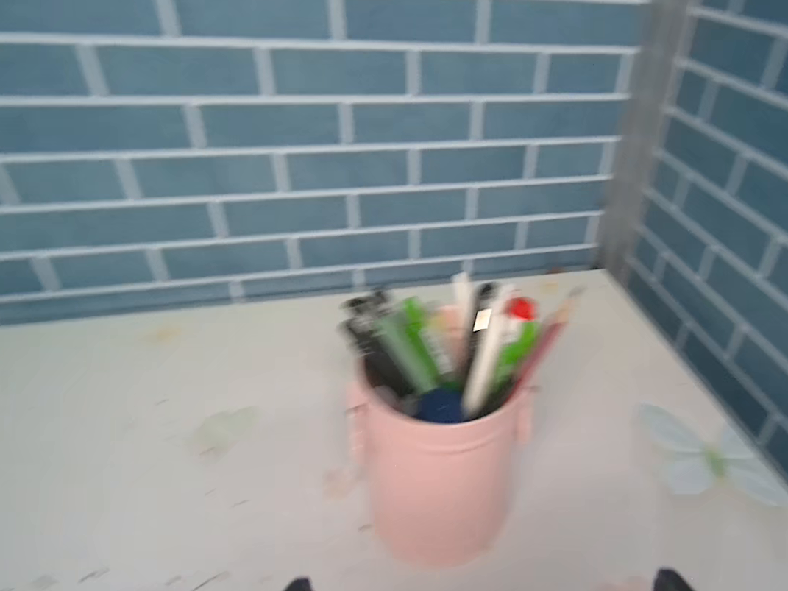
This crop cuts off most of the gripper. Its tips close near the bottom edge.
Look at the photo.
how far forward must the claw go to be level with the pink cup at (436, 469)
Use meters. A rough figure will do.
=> 0.14 m
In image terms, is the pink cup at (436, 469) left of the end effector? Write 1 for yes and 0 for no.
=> 1
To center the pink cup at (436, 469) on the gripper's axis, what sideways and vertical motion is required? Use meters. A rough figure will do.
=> left by 0.02 m, down by 0.10 m
